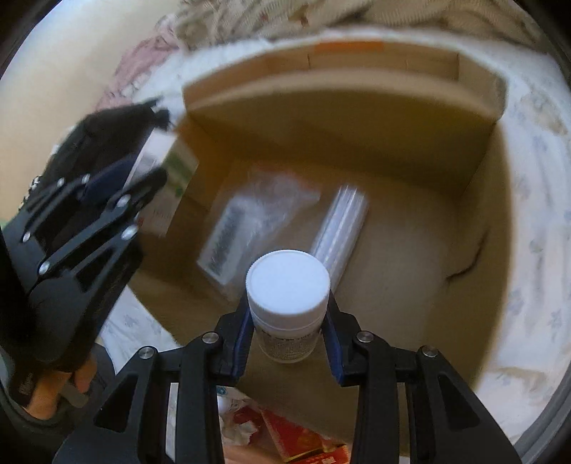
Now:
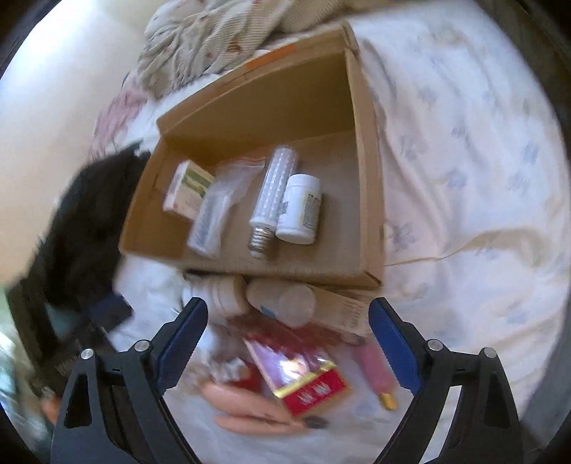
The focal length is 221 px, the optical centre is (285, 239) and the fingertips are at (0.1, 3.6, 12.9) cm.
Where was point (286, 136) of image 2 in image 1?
[354, 165]
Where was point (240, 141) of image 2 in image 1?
[294, 151]
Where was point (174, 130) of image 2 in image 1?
[205, 109]
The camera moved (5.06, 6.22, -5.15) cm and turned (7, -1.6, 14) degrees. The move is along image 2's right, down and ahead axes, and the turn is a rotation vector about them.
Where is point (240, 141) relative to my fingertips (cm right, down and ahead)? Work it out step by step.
In image 1: (294, 151)
Lens distortion: too large to triangulate
Depth by eye ~ 23.9 cm
Right of the camera ~ -5.3 cm
Down from the camera ~ -11.5 cm
Offset = (right, down, depth) - fingertips = (-5.3, -11.5, 23.9) - (0.1, 3.6, 12.9) = (-5.4, -15.1, 11.0) cm
Between the fingers? no
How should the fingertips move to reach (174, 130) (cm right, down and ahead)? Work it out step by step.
In image 1: (205, 109)
Lens distortion: too large to triangulate
Depth by eye ~ 21.9 cm
Right of the camera ~ -13.4 cm
Down from the camera ~ -13.1 cm
Offset = (right, down, depth) - fingertips = (-13.4, -13.1, 21.9) - (0.1, 3.6, 12.9) = (-13.5, -16.7, 9.0) cm
Between the fingers? no
